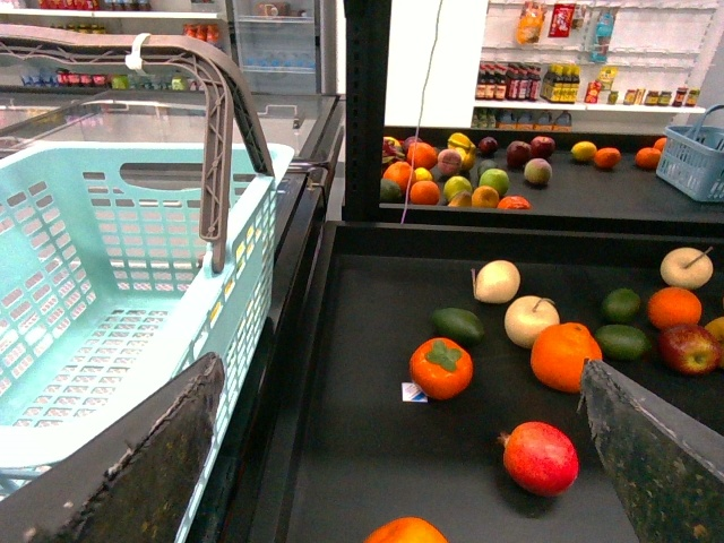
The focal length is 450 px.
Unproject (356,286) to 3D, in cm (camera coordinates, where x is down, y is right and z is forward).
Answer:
(2.0, -0.8, 86.7)

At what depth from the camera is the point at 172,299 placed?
1.782ft

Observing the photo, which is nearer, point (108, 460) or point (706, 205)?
point (108, 460)

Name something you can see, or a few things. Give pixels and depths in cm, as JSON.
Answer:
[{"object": "teal basket", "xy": [114, 284], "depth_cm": 53.8}, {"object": "persimmon", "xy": [440, 367], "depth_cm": 60.9}, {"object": "pomegranate", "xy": [542, 458], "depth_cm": 48.7}]

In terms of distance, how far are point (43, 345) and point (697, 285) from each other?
1.065 metres

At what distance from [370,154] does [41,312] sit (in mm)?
633

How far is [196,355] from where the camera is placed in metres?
0.271

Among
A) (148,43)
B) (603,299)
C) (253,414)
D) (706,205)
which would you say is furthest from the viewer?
(706,205)

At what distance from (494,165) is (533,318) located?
0.865 metres

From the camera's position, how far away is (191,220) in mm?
504

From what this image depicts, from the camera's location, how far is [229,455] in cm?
37.6

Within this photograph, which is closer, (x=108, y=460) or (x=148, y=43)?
(x=108, y=460)

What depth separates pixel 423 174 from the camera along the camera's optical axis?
1307 millimetres

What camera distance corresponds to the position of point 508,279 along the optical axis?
811 millimetres

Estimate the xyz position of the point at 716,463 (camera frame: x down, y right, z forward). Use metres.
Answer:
(0.029, 0.054, 0.068)

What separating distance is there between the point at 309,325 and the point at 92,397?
0.963 ft

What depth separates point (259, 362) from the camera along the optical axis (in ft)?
1.539

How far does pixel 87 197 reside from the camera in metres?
0.492
